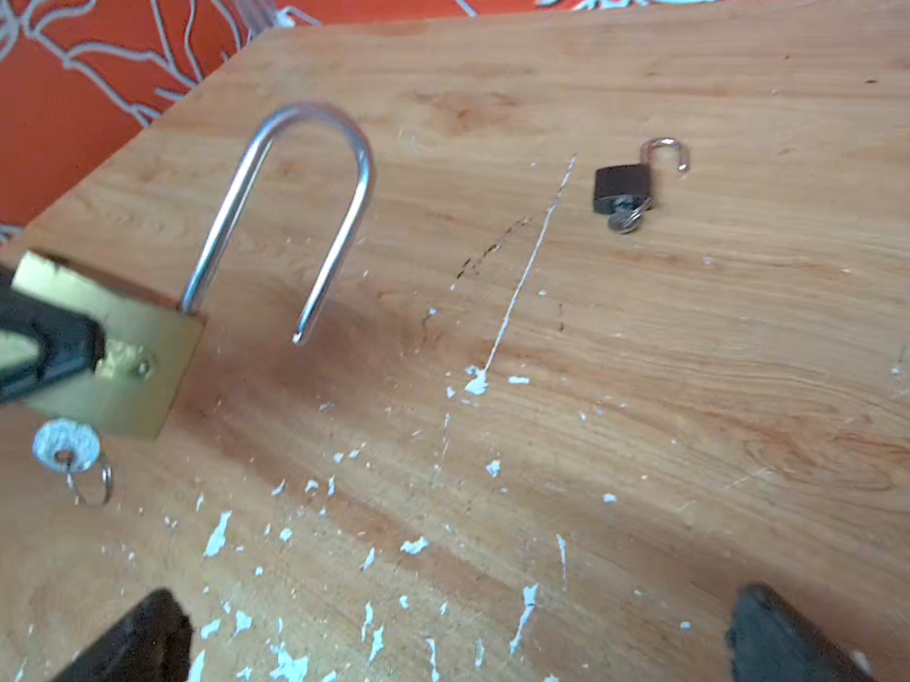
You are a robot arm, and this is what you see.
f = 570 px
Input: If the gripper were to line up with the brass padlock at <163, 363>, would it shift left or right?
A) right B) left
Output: B
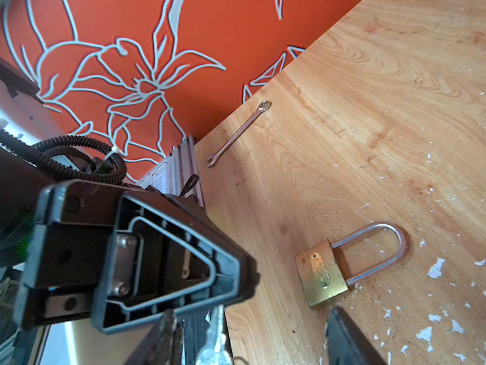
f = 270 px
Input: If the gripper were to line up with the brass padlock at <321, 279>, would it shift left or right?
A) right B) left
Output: A
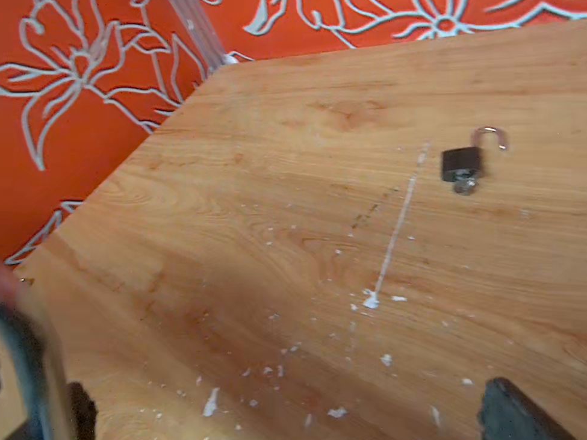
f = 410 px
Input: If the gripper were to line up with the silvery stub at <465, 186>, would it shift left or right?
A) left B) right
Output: B
